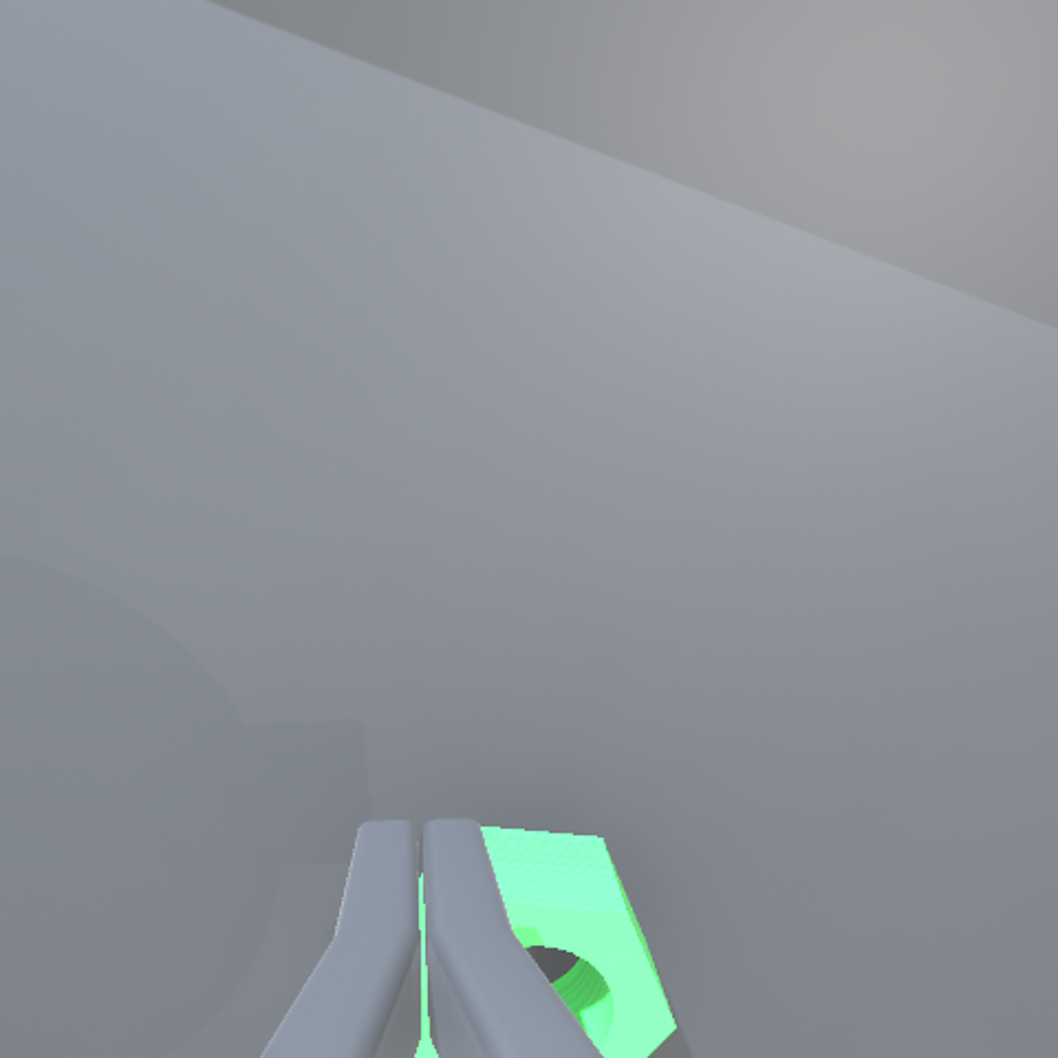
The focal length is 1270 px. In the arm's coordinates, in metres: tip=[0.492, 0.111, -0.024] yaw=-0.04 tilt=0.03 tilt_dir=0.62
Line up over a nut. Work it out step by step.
Nut: pixel (583, 920)
Spot straight below the gripper: (409, 754)
Gap right in the picture ≈ 0.021 m
Gap up in the picture ≈ -0.014 m
Picture right, in the arm's axes = (cos(yaw), sin(yaw)) = (cos(-0.04), sin(-0.04)) = (0.999, -0.040)
Picture up, in the arm's axes = (-sin(yaw), cos(yaw)) = (0.040, 0.999)
Move = gap right × picture right + gap up × picture up = 0.021 × (0.999, -0.040) + (-0.014) × (0.040, 0.999) = (0.020, -0.015) m
Target = tip + move = (0.492, 0.111) + (0.020, -0.015) = (0.512, 0.096) m
Distance to move = √(0.020² + (-0.015)²) = 0.025 m
Already lined up (within 0.02 m)? 0.025 ≥ 0.02, so no
